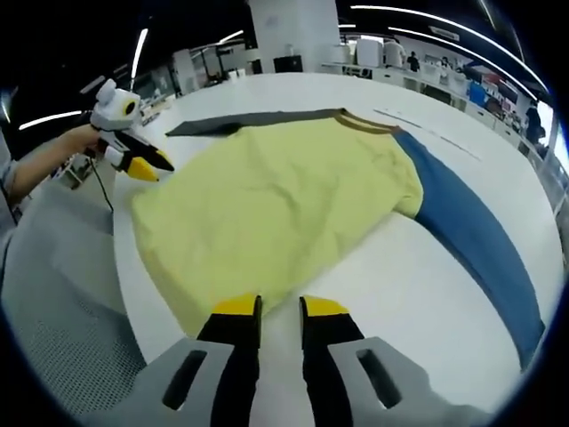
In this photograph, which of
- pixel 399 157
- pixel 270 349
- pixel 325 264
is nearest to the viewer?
pixel 270 349

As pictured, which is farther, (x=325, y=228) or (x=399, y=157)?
(x=399, y=157)

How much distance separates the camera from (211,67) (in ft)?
14.507

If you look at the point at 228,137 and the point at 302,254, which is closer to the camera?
the point at 302,254

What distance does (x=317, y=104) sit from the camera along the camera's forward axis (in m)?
0.412

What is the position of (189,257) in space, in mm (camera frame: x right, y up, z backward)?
(-82, -39, -153)

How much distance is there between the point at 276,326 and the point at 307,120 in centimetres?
34.1

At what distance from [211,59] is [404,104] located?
6.566 m

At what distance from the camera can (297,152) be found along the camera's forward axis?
0.815ft

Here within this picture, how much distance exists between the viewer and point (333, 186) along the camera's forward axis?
18.9 centimetres

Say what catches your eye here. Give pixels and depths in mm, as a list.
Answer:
- garment (276, 200): 189 mm

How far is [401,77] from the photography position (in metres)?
1.355

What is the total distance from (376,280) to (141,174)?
306 mm

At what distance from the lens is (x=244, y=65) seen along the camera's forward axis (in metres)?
4.163

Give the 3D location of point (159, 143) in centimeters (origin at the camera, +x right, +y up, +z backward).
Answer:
(-33.8, 19.7, -42.0)

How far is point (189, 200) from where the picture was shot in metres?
0.209

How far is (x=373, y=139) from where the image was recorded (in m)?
0.256

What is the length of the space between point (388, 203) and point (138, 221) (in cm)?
29.0
